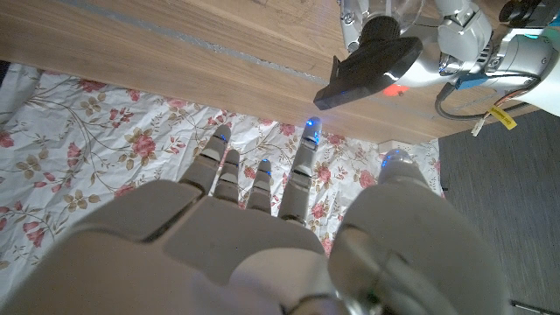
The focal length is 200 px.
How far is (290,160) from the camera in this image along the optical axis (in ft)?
2.260

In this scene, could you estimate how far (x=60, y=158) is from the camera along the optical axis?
0.472 m

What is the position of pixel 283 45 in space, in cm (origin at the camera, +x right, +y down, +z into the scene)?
(0.1, -21.6, 38.5)

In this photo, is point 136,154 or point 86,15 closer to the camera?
point 86,15

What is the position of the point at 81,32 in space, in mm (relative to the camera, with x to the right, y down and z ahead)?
(-378, -228, 366)

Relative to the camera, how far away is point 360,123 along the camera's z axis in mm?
706

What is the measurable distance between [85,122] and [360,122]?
0.811 meters

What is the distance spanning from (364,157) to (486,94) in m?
0.401

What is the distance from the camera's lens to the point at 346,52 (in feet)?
1.295

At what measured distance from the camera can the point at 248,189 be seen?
0.623 meters

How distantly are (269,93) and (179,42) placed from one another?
0.229 metres

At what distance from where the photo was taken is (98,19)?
13.41 inches

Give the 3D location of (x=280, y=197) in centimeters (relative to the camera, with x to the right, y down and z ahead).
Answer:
(-1.0, 10.1, 65.0)

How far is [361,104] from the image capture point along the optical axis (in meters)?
0.583

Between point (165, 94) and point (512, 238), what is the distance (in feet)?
7.125

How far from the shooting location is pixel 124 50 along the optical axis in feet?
1.330

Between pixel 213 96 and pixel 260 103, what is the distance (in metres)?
0.134

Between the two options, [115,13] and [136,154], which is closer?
[115,13]

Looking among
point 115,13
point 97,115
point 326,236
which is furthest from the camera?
point 326,236

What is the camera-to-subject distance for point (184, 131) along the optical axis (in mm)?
582

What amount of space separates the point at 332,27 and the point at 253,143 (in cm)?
40.5

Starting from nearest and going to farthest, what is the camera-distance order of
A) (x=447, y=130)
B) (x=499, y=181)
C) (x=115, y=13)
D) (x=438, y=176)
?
1. (x=115, y=13)
2. (x=447, y=130)
3. (x=438, y=176)
4. (x=499, y=181)

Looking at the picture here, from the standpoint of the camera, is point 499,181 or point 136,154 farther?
point 499,181
